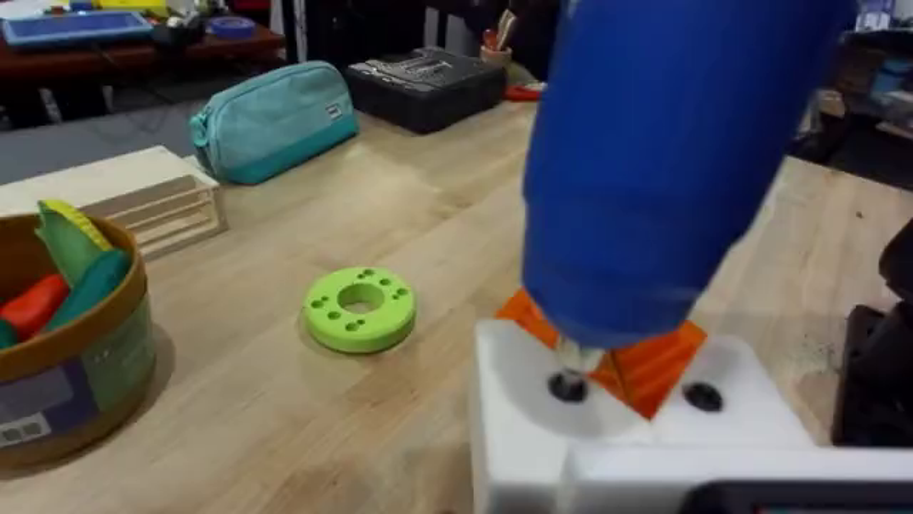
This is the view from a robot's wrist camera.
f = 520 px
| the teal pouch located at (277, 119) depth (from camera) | 60.5 cm |
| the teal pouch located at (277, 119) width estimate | 10.4 cm |
